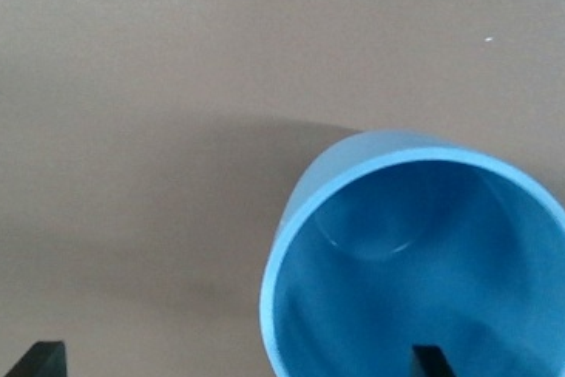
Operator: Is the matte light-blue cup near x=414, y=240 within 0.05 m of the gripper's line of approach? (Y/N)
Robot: N
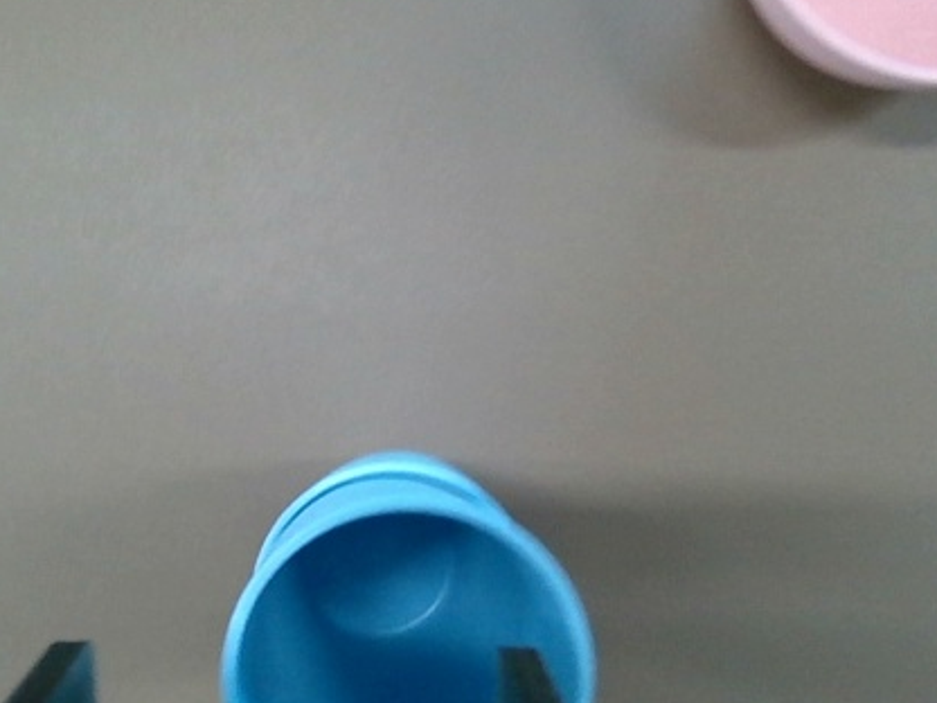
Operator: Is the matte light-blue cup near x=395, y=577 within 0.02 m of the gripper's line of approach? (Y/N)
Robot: N
